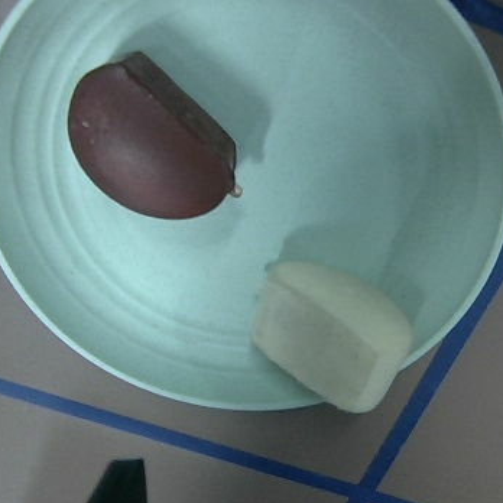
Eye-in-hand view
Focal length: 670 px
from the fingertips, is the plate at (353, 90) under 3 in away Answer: no
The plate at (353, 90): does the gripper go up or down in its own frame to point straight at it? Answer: up
